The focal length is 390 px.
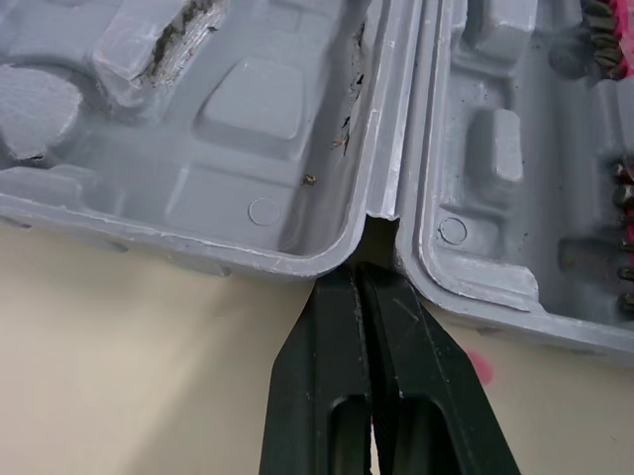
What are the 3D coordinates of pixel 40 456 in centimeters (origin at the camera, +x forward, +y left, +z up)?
(8.4, 6.1, -4.8)

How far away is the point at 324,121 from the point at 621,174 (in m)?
0.08

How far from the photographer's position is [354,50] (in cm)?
11.9

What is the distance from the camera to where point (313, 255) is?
7.6 cm

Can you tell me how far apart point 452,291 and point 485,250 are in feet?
0.11

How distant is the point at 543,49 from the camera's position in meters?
0.13

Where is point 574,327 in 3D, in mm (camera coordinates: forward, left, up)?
(78, -53, -18)

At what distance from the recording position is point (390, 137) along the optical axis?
0.09 m

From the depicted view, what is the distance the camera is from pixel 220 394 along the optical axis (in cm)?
9.2

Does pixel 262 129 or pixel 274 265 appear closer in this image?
pixel 274 265

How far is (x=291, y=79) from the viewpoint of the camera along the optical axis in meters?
0.12

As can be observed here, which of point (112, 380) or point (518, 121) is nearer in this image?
point (112, 380)

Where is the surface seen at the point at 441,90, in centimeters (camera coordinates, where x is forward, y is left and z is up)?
(9.6, -3.1, 3.7)

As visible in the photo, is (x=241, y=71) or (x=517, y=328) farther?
(x=241, y=71)

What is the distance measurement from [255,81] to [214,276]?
0.191 ft

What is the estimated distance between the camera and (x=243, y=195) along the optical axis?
0.10 metres

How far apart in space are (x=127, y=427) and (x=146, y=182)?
0.06 m

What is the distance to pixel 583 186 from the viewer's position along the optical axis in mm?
110

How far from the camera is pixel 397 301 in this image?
0.232 feet

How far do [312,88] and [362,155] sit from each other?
42mm
